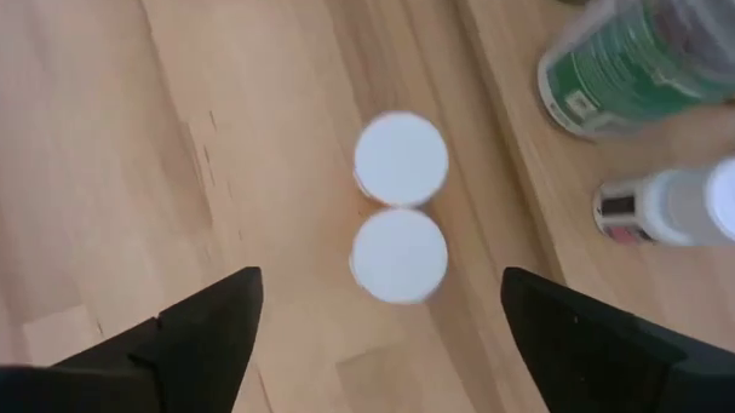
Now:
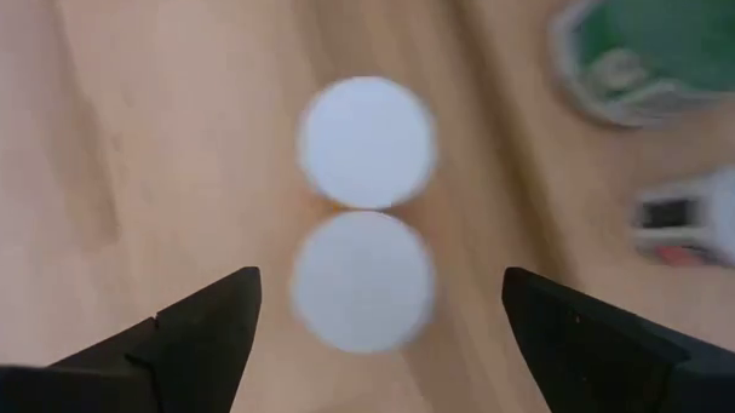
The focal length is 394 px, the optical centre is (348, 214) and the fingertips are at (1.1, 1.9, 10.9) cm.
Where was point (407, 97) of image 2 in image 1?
[428, 129]
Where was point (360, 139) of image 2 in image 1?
[396, 159]
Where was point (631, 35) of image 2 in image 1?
[585, 84]
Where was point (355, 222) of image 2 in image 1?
[394, 216]
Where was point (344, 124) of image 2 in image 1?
[384, 149]
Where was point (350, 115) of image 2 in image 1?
[388, 143]
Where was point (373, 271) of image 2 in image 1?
[408, 249]
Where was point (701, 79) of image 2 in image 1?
[631, 115]
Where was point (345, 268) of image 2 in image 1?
[390, 247]
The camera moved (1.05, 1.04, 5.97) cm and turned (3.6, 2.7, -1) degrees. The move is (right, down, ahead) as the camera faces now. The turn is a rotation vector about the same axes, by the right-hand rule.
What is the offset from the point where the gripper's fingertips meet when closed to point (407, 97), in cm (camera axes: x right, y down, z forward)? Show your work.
Match in image 1: (428, 129)
Lens distortion: small
Without the rotation = (428, 129) rotated by (-3.6, -2.7, 1) degrees = (409, 156)
Parallax in y = 156 − 97 = 59 px
Pixels from centre = 156 − 214 = -58 px
Depth = (focal length × move down − pixels from centre × move ahead) ÷ parallax = (394 × 1.04 − (-58) × 5.97) ÷ 59 = (409.76 − (-346.26)) ÷ 59 = 756.02 ÷ 59 = 12.8 cm
Right of the camera = (x − centre x) × depth ÷ focal length = (407 − 348) × 12.8 ÷ 394 = 1.9 cm
Down from the camera = (y − centre y) × depth ÷ focal length = (97 − 214) × 12.8 ÷ 394 = -3.8 cm
From the fingertips = (right, down, depth) − fingertips = (1.9, -3.8, 12.8) − (1.1, 1.9, 10.9) = (0.8, -5.7, 1.9) cm
Between the fingers? no
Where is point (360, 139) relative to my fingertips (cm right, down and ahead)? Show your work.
Match in image 1: (396, 159)
Lens distortion: small
Without the rotation = (396, 159) rotated by (-3.6, -2.7, 1) degrees = (378, 185)
Parallax in y = 185 − 139 = 46 px
Pixels from centre = 185 − 214 = -29 px
Depth = (focal length × move down − pixels from centre × move ahead) ÷ parallax = (394 × 1.04 − (-29) × 5.97) ÷ 46 = (409.76 − (-173.13)) ÷ 46 = 582.89 ÷ 46 = 12.7 cm
Right of the camera = (x − centre x) × depth ÷ focal length = (360 − 348) × 12.7 ÷ 394 = 0.4 cm
Down from the camera = (y − centre y) × depth ÷ focal length = (139 − 214) × 12.7 ÷ 394 = -2.4 cm
From the fingertips = (right, down, depth) − fingertips = (0.4, -2.4, 12.7) − (1.1, 1.9, 10.9) = (-0.7, -4.3, 1.8) cm
Between the fingers? no
